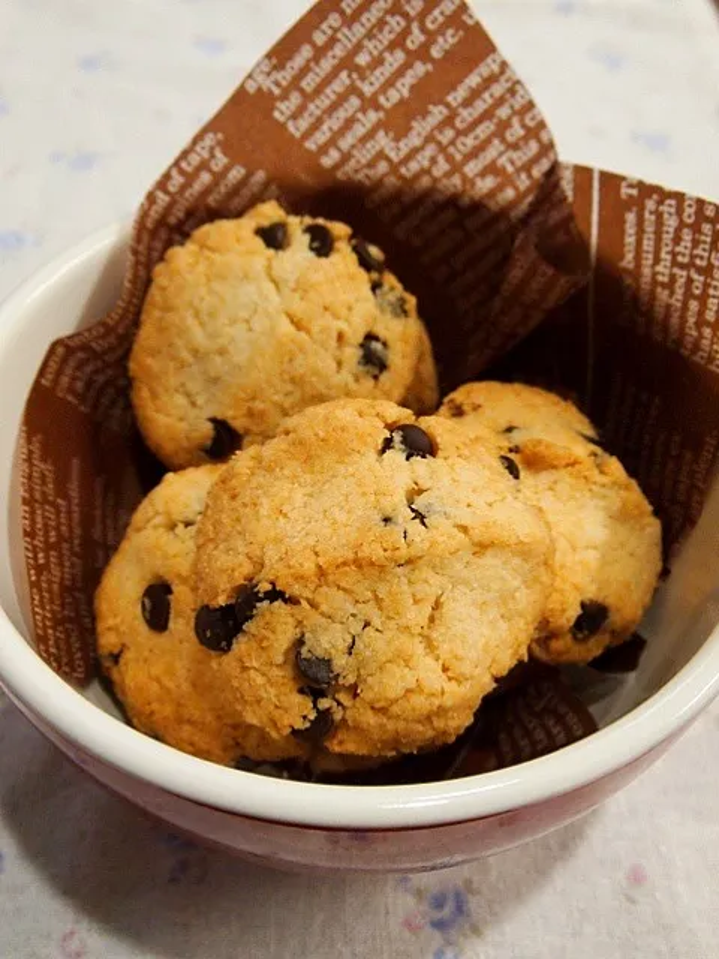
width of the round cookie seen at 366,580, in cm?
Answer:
approximately 5.5 centimeters
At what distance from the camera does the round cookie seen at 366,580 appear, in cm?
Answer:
approximately 20.1 centimeters
